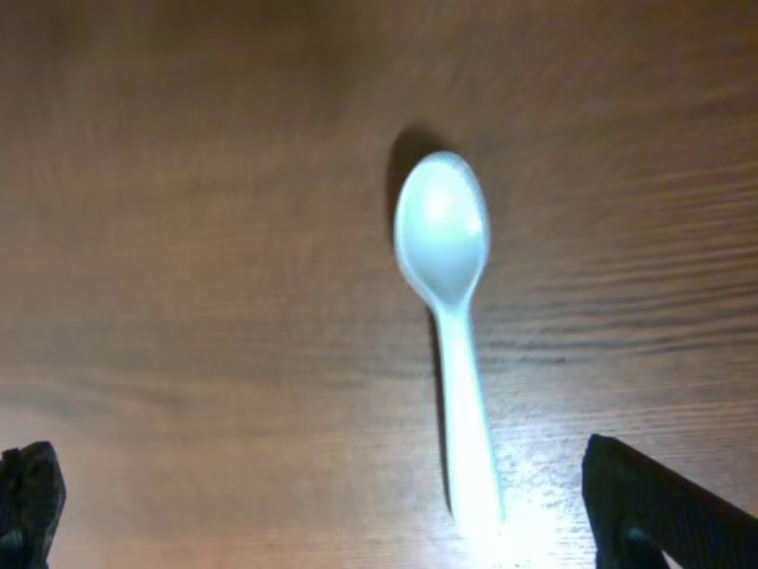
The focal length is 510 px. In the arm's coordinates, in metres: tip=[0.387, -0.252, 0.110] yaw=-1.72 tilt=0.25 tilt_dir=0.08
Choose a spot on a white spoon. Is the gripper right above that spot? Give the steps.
White spoon: pixel (441, 223)
Where the gripper would land: (326, 316)
Gap right in the picture ≈ 0.043 m
Gap up in the picture ≈ 0.039 m
Picture right, in the arm's axes = (cos(yaw), sin(yaw)) = (cos(-1.72), sin(-1.72)) = (-0.149, -0.989)
Picture up, in the arm's axes = (-sin(yaw), cos(yaw)) = (0.989, -0.149)
Move = gap right · picture right + gap up · picture up = 0.043 · (-0.149, -0.989) + 0.039 · (0.989, -0.149) = (0.032, -0.048) m
Goal = tip + move = (0.387, -0.252) + (0.032, -0.048) = (0.419, -0.300) m
Length of the move = √(0.032² + (-0.048)²) = 0.058 m
Lined up (within 0.02 m)? 0.058 ≥ 0.02, so no
